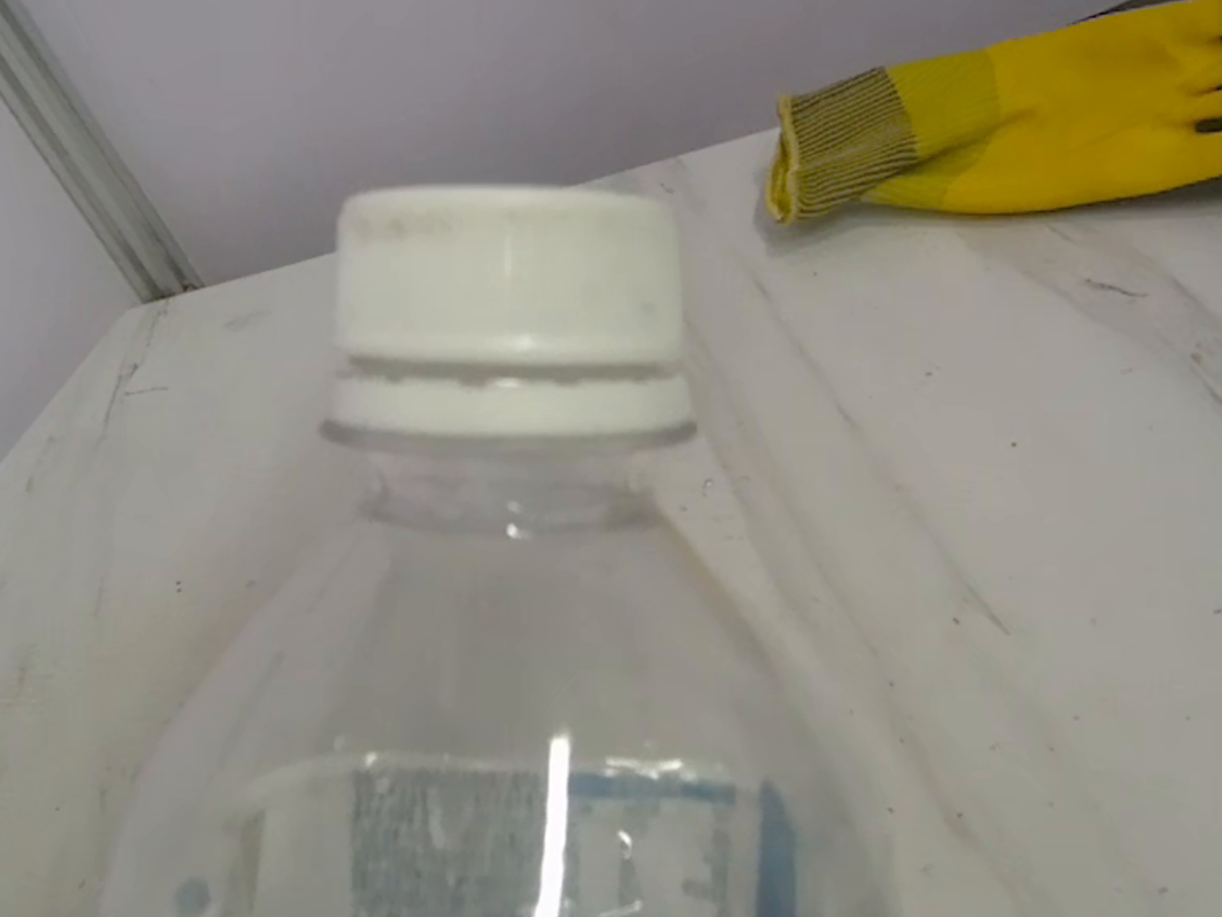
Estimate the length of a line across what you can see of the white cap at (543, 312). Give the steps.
Actual size ≈ 2.6 cm
Edge pixels: (336, 312), (680, 312)
Size in the image = 680 − 336 = 344 px
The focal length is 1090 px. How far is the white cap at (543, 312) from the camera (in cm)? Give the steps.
Depth = focal length × actual size / size in the image = 1090 × 2.6 / 344 = 8.2 cm
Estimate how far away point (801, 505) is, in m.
0.345
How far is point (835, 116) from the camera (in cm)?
46.3
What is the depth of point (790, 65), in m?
0.595
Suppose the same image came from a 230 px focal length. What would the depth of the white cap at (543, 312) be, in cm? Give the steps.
Depth = focal length × actual size / size in the image = 230 × 2.6 / 344 = 1.7 cm
